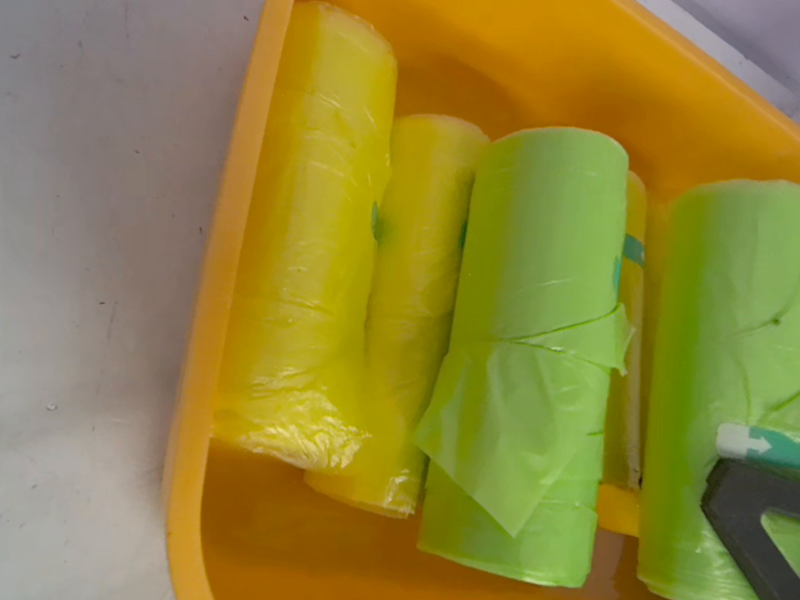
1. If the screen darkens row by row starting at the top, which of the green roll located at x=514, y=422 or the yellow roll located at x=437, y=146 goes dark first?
The yellow roll
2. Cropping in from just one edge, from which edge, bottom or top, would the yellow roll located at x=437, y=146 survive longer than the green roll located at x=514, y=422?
Bottom
